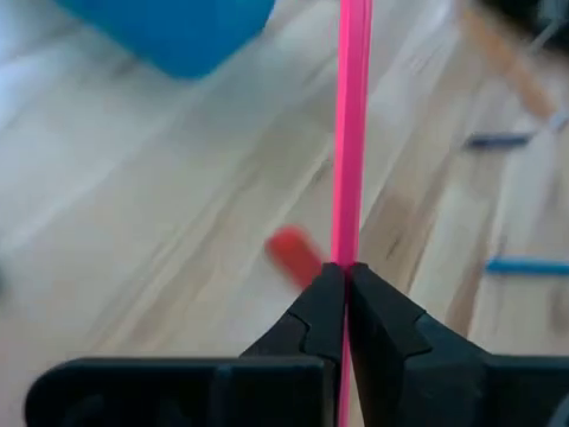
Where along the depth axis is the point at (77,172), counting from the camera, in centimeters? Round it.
21 cm
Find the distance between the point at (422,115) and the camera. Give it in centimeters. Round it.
32 cm
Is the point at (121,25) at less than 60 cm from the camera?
yes
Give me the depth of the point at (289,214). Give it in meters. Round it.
0.23 m
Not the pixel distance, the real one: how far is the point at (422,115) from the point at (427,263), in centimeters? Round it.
14 cm
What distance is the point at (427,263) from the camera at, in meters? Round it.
0.25 m
